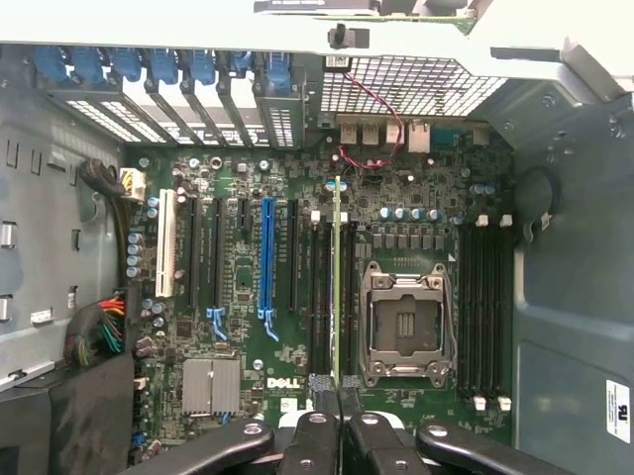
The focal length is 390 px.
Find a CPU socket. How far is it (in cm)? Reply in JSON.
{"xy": [406, 324], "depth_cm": 32.2}
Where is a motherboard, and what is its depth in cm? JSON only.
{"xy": [236, 331], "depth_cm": 32.0}
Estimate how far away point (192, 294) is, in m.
0.31
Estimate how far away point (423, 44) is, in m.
0.18
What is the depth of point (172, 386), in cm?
31.6
